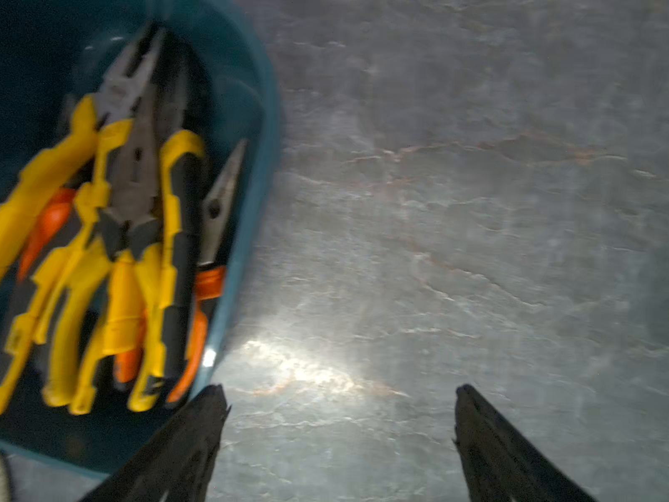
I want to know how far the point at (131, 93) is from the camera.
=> approximately 15.2 centimeters
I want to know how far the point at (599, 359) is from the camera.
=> approximately 21.1 centimeters
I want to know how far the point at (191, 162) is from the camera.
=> approximately 15.8 centimeters
